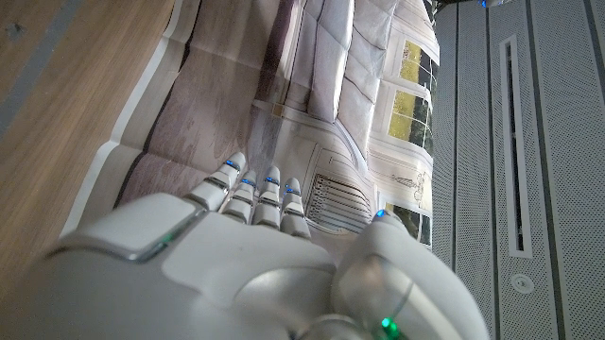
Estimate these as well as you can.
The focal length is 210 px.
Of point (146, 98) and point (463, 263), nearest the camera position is point (146, 98).
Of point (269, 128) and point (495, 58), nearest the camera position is point (269, 128).
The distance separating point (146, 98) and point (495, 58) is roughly 1872 millimetres.
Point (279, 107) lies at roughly 477 millimetres from the camera.
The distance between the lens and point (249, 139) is 478 millimetres.
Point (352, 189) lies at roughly 493 millimetres from the camera.
